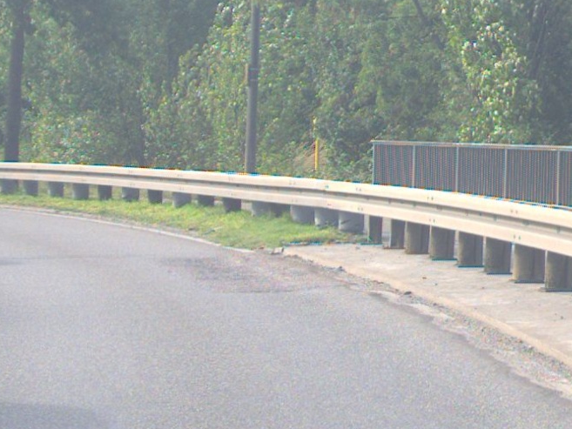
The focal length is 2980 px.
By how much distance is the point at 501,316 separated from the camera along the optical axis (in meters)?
20.6

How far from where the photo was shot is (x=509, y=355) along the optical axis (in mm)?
17595

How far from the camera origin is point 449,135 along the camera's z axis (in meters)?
48.0

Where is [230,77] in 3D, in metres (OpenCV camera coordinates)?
(-1.24, -3.04, 66.95)

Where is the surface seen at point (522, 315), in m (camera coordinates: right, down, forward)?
(1.59, 0.68, 20.05)

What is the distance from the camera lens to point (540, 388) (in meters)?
15.6

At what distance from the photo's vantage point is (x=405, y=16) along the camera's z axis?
4598 cm

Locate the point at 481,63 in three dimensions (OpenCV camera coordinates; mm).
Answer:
(2906, -2227, 44203)

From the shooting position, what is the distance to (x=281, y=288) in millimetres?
24846

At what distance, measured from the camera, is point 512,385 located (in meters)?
15.9

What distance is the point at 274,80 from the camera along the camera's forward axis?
2625 inches

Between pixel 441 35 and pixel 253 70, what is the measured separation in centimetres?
1880

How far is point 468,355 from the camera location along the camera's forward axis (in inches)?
700
